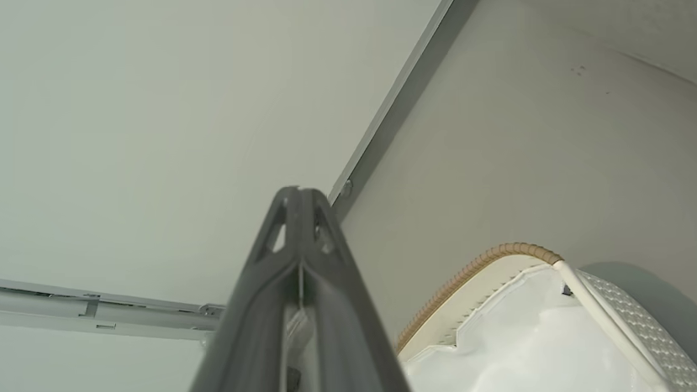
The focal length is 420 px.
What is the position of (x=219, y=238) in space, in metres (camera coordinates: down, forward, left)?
(0.094, 0.885, 0.287)

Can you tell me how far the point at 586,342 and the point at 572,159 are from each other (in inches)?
9.55

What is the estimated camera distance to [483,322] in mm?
487

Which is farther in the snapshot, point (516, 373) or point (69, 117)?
point (69, 117)

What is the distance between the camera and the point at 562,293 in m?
0.428

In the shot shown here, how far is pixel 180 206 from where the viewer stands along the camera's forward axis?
0.809m

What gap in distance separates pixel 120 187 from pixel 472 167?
64.6cm

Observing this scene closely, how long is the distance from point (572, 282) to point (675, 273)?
17.0cm

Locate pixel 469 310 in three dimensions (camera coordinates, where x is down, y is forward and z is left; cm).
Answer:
(12.8, 48.1, -13.5)

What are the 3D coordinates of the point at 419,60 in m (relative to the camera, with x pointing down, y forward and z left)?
(-0.246, 0.762, -0.127)

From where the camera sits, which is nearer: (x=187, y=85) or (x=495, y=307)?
(x=495, y=307)

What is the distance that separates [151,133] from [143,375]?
0.486 metres

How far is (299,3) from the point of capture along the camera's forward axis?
0.646 m

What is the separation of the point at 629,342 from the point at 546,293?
13.0 centimetres

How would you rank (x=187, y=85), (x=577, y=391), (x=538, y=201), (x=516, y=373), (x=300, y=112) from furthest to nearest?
1. (x=300, y=112)
2. (x=187, y=85)
3. (x=538, y=201)
4. (x=516, y=373)
5. (x=577, y=391)

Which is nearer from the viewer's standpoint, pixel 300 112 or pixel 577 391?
pixel 577 391

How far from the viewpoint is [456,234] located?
0.701 m

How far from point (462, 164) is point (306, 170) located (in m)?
0.297

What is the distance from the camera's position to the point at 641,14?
0.842ft

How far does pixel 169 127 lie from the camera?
703mm

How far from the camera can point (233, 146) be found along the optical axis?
76.1 cm

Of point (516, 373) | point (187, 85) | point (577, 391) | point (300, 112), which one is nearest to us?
point (577, 391)

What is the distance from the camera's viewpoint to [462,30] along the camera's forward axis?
0.817 meters
